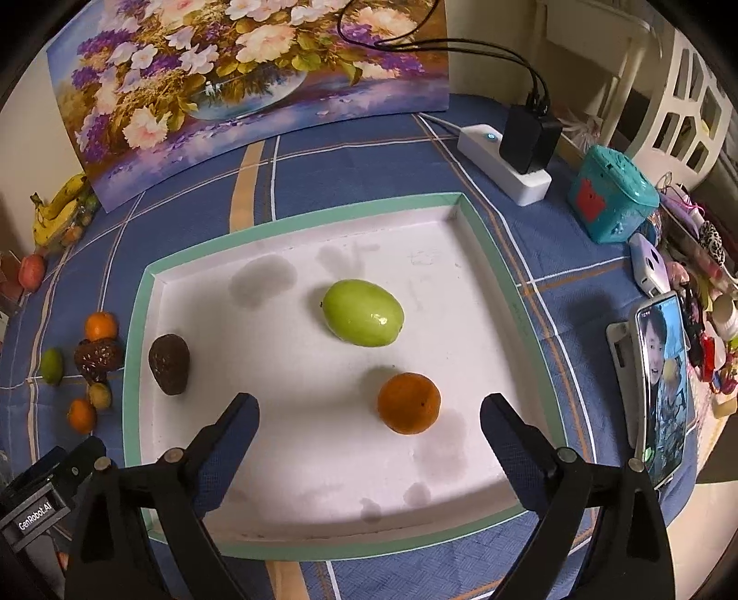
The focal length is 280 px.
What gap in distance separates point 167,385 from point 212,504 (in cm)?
13.7

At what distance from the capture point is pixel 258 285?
0.682 ft

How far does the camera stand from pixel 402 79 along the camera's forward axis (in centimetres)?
27.4

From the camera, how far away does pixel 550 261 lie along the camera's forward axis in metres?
0.202

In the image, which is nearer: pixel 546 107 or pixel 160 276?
pixel 546 107

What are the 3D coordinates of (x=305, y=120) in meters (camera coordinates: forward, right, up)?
(0.301, -0.082, 0.259)

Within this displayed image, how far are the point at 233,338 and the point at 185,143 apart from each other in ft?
1.014

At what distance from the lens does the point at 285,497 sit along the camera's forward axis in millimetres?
144

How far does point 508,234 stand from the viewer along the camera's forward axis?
213 mm

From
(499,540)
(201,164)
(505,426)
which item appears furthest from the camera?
(201,164)

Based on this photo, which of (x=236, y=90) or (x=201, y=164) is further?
(x=201, y=164)

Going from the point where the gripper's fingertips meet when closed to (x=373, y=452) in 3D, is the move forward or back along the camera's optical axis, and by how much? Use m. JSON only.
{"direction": "forward", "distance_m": 0.025}

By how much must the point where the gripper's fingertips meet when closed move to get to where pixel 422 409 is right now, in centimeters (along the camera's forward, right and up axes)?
(0.9, 2.7, -1.1)

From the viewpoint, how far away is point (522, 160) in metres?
0.205

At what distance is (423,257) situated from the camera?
210 millimetres

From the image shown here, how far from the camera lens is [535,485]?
0.060 metres

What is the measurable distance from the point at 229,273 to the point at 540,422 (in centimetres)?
25.6

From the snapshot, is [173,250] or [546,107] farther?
[173,250]

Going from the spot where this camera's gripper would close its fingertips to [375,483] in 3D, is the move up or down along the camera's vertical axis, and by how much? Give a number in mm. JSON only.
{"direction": "down", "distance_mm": 61}

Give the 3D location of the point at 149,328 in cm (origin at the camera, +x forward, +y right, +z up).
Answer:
(19.0, -18.7, -1.0)

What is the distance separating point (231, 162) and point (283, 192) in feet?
0.421

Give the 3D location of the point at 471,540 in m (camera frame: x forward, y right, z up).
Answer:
(0.125, 0.064, -0.137)

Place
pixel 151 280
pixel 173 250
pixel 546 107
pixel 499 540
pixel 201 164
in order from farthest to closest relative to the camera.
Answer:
pixel 201 164
pixel 173 250
pixel 151 280
pixel 546 107
pixel 499 540

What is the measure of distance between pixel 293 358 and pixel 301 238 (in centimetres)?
9.6

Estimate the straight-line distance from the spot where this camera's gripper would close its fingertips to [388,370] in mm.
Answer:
48

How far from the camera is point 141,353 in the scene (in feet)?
0.574

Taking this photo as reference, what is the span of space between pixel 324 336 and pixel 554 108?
52.5cm
